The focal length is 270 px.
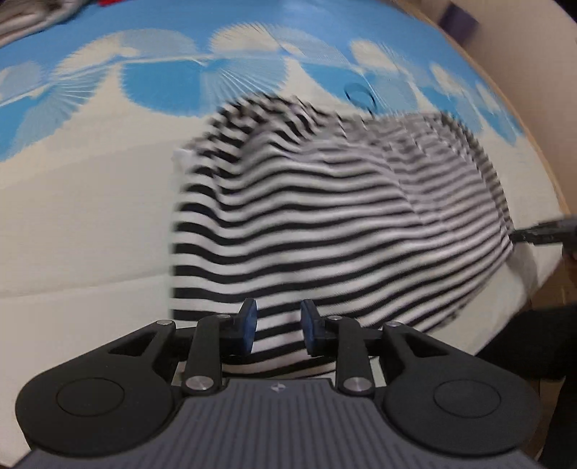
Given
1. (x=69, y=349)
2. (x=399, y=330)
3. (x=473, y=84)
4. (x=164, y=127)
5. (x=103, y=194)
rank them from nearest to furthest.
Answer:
(x=399, y=330), (x=69, y=349), (x=103, y=194), (x=164, y=127), (x=473, y=84)

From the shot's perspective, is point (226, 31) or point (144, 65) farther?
point (226, 31)

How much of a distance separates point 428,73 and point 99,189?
2.444 feet

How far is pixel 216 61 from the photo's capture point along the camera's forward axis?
329 mm

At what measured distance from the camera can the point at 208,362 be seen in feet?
0.23

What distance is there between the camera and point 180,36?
34.6 cm

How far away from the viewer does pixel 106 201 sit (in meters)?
0.21

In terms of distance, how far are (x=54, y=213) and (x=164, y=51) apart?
12.07 inches

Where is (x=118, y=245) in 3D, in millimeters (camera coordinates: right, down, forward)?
(-143, 3, 201)

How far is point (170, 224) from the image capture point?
0.22 meters

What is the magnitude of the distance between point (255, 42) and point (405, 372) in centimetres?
50.8

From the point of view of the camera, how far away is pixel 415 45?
620 mm

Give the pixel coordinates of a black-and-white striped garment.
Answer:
[343, 224]

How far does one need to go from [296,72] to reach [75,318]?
0.43 meters

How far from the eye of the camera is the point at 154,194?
8.92 inches

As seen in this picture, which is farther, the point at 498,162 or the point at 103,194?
the point at 498,162

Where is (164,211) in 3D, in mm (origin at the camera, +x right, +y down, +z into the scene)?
(-106, -26, 223)

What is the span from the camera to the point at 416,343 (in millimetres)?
80
